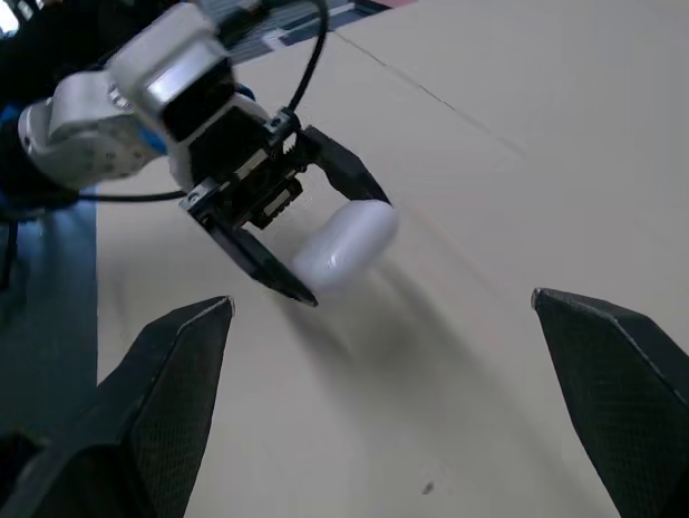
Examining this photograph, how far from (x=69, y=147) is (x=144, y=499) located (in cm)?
26.3

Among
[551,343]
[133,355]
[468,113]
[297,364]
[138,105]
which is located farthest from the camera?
[468,113]

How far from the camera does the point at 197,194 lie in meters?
0.229

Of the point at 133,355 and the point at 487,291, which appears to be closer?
the point at 133,355

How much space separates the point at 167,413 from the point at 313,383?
20.8 cm

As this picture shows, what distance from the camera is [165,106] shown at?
0.619 ft

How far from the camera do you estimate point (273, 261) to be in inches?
8.19

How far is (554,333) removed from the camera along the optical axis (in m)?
0.093

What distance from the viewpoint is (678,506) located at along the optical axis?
2.35 inches

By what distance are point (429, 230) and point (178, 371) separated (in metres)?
0.289

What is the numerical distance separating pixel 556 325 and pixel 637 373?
27 millimetres

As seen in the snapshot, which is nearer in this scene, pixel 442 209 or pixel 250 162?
pixel 250 162

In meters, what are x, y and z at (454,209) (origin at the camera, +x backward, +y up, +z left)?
(-0.353, 0.040, -0.089)

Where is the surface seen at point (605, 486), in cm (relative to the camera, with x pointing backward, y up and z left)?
(-7.5, -4.0, -4.6)

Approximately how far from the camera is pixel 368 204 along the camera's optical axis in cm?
21.0

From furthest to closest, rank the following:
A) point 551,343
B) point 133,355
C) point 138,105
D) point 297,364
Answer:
point 297,364
point 138,105
point 551,343
point 133,355

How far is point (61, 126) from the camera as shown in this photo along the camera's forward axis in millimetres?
249

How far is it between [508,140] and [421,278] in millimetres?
187

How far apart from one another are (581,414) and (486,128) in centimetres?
38.9

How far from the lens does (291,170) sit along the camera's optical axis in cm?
25.2

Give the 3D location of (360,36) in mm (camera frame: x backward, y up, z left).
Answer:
(-639, 327, -24)

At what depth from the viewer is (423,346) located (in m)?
0.273

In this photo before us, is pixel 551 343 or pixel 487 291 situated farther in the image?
pixel 487 291
